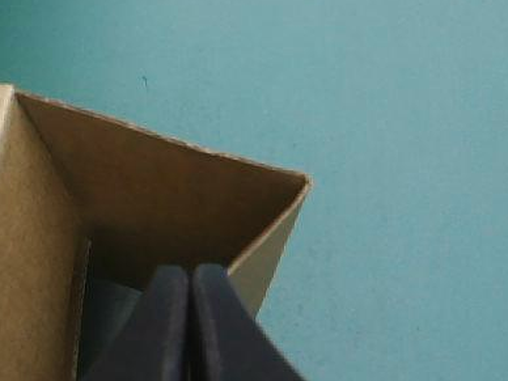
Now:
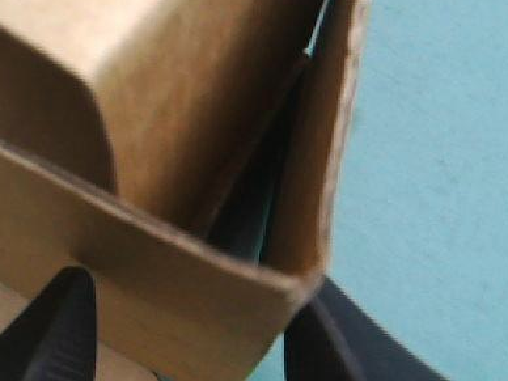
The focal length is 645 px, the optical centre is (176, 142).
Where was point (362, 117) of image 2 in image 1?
hidden
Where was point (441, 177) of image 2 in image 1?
hidden
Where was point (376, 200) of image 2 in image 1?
hidden
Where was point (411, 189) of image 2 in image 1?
hidden
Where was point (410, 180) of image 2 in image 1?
hidden
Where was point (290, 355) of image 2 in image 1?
on the gripper
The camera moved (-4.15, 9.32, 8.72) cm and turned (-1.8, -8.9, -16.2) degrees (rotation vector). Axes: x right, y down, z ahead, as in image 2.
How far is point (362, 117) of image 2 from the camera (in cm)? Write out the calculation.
Match in image 1: hidden, so can't triangulate
Depth by eye ≈ 28.2 cm
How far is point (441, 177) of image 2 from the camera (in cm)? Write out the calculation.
Match in image 1: hidden, so can't triangulate
Depth by eye ≈ 27.0 cm
